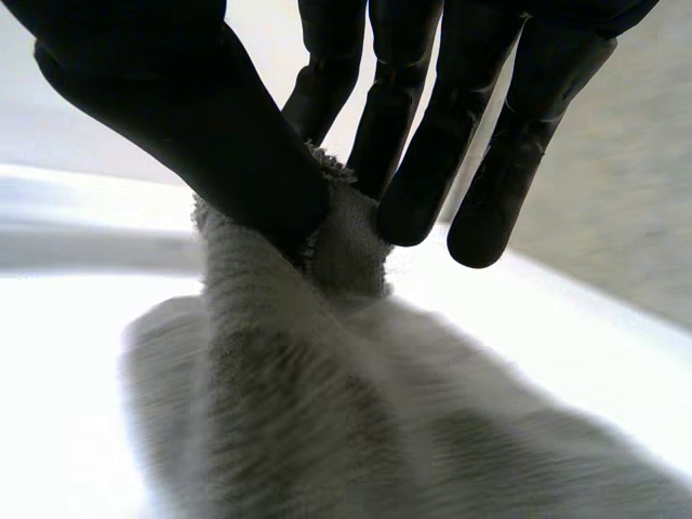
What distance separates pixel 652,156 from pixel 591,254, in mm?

152

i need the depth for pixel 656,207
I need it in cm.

55.5

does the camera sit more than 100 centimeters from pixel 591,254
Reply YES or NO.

NO

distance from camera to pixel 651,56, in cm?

57.0

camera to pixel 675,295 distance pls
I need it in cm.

53.3

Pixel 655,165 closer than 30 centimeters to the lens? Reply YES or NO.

NO

